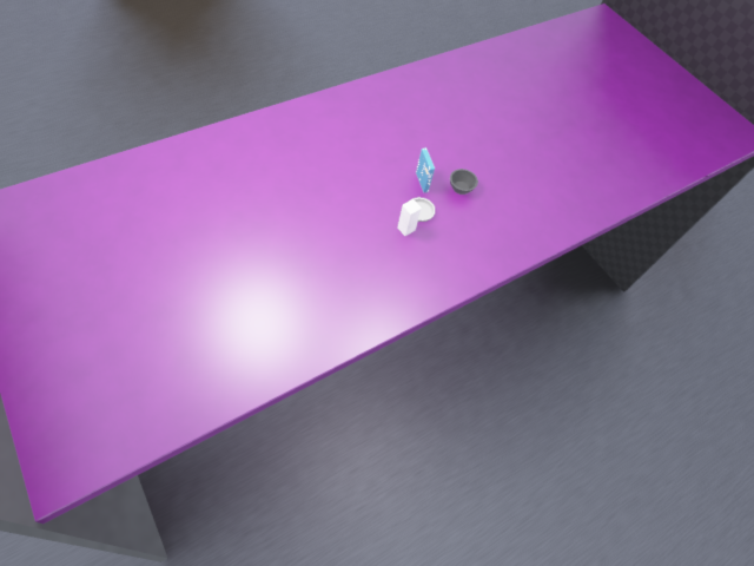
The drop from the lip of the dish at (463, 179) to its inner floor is 2.7 centimeters.
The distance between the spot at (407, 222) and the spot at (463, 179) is 23.0 centimeters.
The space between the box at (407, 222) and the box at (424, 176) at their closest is 9.9 centimeters.
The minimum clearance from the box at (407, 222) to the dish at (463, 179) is 14.2 centimeters.
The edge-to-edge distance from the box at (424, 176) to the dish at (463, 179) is 5.1 centimeters.
